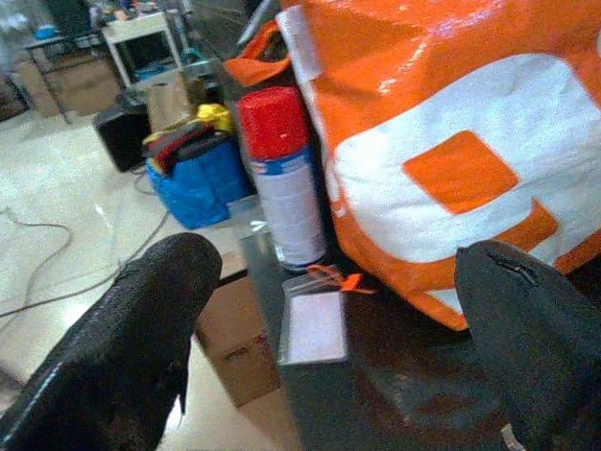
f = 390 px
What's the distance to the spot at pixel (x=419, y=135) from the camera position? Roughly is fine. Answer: 26 centimetres.
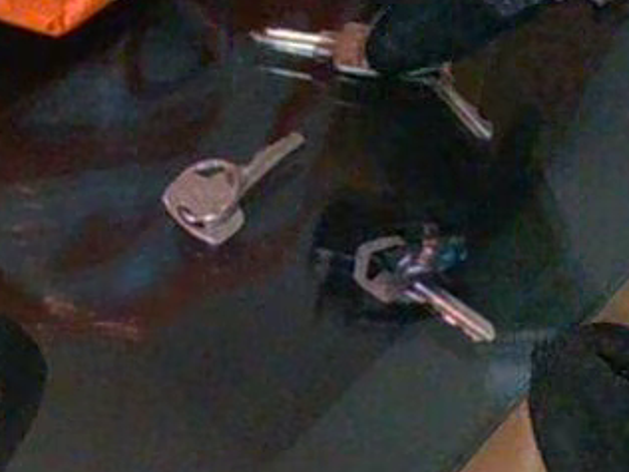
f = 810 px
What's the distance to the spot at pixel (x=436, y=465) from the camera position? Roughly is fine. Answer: 23 centimetres.
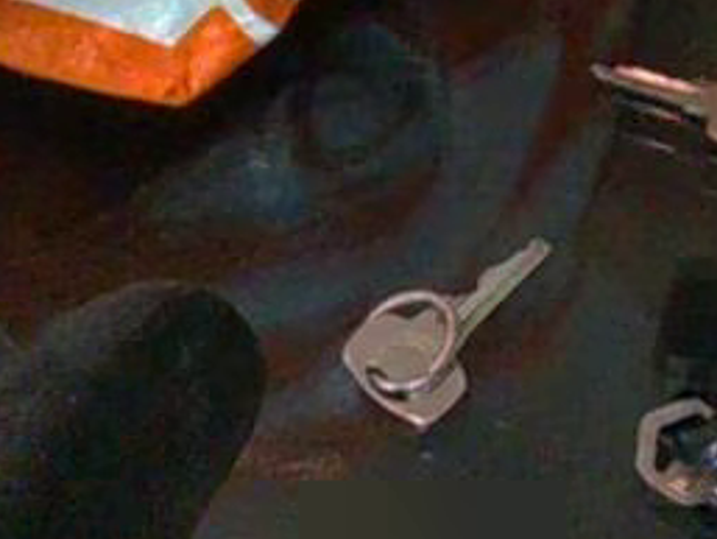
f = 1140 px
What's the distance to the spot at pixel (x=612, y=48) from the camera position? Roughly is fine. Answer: 28 centimetres.
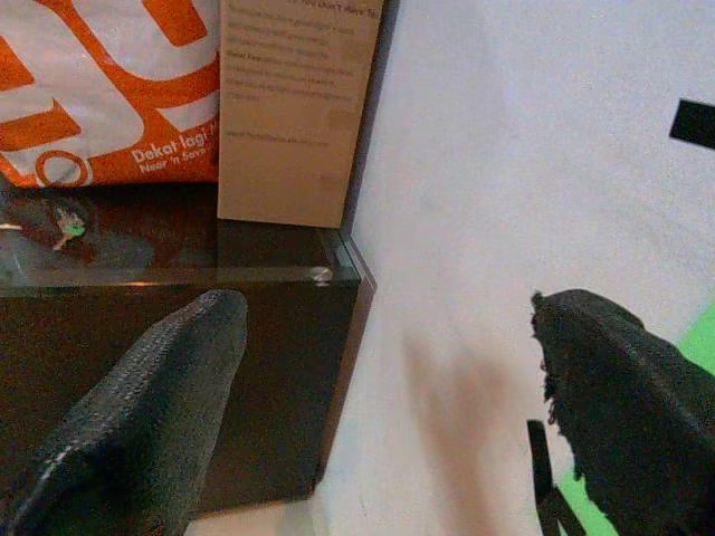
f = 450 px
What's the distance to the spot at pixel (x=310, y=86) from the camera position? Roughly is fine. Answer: 52 centimetres.
